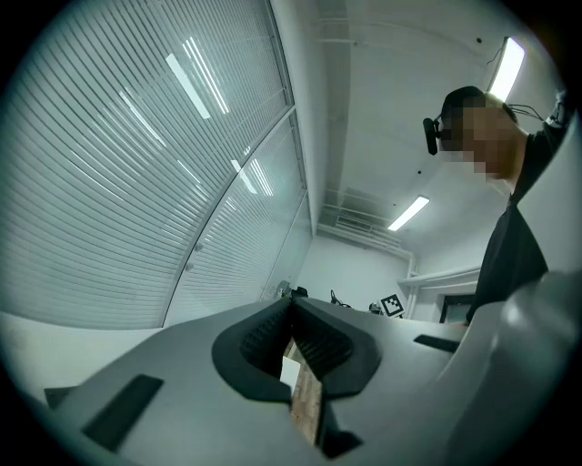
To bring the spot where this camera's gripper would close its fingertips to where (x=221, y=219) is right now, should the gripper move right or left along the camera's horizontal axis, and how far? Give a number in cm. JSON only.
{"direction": "left", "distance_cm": 40.8}

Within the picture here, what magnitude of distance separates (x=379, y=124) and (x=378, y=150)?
0.52 m

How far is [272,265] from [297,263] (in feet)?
5.30

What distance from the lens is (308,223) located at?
3009mm

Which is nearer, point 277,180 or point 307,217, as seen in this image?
point 277,180

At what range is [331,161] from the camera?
109.63 inches

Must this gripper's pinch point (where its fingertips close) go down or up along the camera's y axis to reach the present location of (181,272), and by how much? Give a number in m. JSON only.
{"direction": "down", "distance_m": 0.143}

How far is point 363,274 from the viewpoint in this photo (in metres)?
3.92

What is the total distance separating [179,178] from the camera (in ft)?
1.44

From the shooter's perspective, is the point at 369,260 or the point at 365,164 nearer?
the point at 365,164

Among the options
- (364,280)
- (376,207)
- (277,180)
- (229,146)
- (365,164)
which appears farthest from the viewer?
(364,280)

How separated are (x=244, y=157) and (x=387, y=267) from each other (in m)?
4.96

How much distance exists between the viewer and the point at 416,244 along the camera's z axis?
12.416ft

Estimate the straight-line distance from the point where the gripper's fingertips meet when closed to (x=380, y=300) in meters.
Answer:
0.35

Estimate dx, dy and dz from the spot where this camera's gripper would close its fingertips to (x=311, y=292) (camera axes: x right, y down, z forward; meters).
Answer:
(0.591, 1.770, 3.775)

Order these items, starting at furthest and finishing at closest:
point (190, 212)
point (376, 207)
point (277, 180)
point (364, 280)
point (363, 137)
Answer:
point (364, 280) → point (376, 207) → point (363, 137) → point (277, 180) → point (190, 212)

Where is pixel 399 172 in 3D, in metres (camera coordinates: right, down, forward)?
(2.193, -1.205, 2.232)

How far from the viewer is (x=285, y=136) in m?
1.08

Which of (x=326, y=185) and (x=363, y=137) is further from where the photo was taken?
(x=326, y=185)

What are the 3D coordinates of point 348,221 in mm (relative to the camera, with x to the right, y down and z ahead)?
(1764, -314, 4036)

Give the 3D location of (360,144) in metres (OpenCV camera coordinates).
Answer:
(1.267, -1.607, 2.112)

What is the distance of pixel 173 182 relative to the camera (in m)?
0.42

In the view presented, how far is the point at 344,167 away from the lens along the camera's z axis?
109.83 inches

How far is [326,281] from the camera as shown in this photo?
3951 mm

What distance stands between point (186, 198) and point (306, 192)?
1803 millimetres

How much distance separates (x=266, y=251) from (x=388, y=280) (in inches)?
172.15

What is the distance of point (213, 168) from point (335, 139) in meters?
2.53
